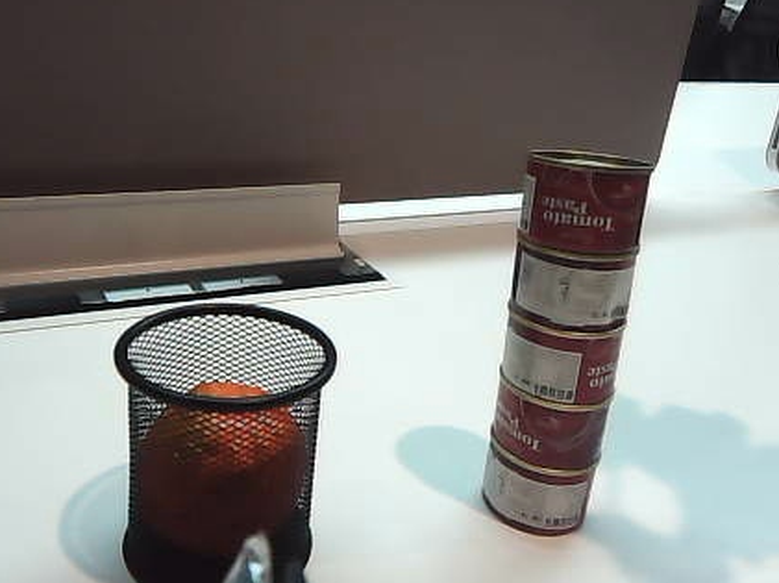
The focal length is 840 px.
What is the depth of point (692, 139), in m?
1.35
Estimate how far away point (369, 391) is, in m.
0.52
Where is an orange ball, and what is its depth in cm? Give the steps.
Pixel: (221, 474)
Edges: (137, 481), (302, 481)
Size in the image = 302 − 137 = 165 px
Actual size ≈ 6.7 cm
Depth = focal length × actual size / size in the image = 840 × 6.7 / 165 = 34.1 cm
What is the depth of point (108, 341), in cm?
54.9
